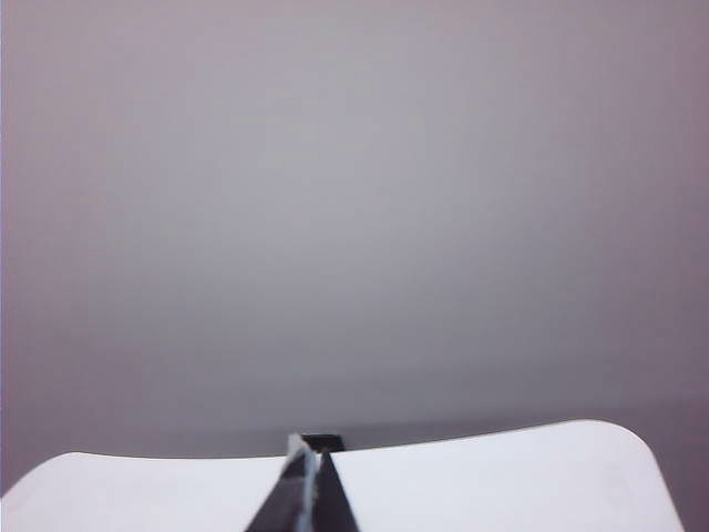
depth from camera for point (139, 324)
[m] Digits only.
0.99
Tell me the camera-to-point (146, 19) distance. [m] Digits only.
0.74
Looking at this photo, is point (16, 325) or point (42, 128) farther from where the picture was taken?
point (16, 325)
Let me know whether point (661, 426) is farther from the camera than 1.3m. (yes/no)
no
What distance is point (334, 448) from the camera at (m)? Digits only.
1.00
